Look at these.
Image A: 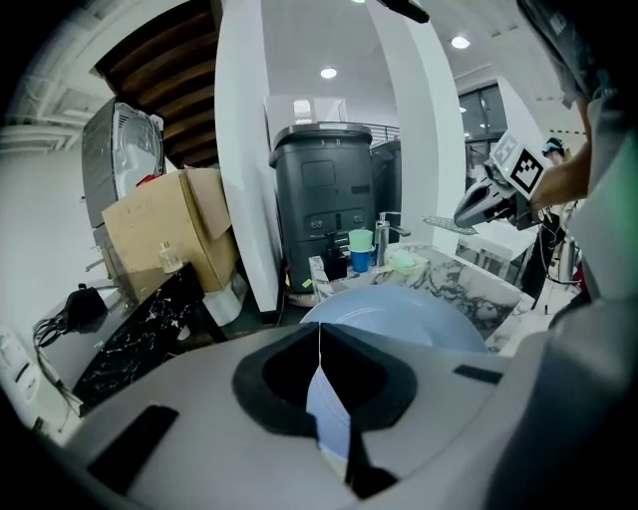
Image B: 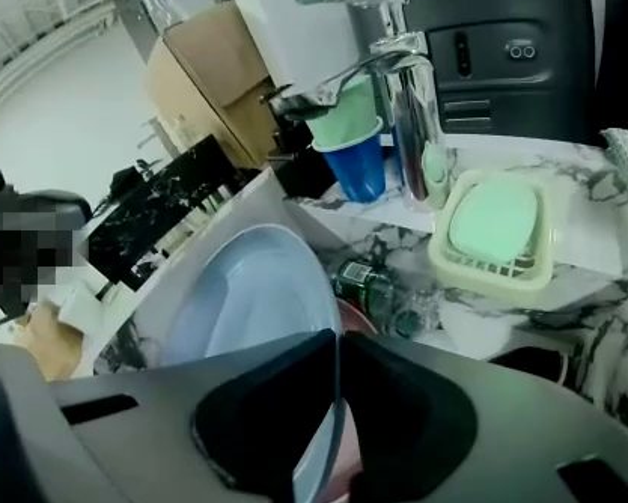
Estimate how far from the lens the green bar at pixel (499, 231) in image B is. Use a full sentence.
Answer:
In camera coordinates, the green bar at pixel (499, 231) in image B has a depth of 127 millimetres.
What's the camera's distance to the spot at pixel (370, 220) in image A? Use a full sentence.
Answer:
Seen from the camera, the spot at pixel (370, 220) in image A lies at a depth of 830 millimetres.
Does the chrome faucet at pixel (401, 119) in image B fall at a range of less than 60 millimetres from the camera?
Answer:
No
